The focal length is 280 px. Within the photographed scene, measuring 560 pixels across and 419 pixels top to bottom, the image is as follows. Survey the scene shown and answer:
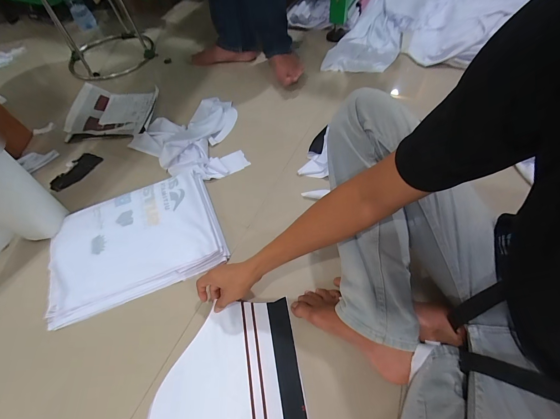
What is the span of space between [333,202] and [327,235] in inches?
2.14

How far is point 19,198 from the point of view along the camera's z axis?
0.644 meters

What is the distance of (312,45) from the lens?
3.988 ft

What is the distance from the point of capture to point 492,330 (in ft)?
1.280

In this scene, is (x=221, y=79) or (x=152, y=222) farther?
(x=221, y=79)

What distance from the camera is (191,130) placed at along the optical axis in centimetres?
87.6

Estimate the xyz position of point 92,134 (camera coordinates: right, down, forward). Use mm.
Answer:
(-620, -248, 946)

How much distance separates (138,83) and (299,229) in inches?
44.71

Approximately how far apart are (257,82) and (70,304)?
0.959 m

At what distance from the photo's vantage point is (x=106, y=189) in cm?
83.5

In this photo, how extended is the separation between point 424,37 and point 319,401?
1.303 metres

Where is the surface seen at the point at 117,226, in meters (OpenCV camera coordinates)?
(-0.395, 0.043, 0.690)

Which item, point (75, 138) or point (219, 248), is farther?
point (75, 138)

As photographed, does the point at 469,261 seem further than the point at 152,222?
No

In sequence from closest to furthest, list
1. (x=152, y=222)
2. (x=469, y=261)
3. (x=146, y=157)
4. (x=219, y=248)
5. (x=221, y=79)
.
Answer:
(x=469, y=261), (x=219, y=248), (x=152, y=222), (x=146, y=157), (x=221, y=79)

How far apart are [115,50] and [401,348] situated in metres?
1.648

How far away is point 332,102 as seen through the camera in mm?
1038

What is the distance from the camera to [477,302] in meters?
0.400

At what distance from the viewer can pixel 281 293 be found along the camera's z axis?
1.945 feet

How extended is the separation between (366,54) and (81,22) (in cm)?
149.0

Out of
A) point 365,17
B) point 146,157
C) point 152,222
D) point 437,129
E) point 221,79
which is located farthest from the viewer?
point 365,17

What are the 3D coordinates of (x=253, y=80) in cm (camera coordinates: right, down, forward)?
(-10.2, -51.1, 113.3)

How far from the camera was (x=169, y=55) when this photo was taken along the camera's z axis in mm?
1181
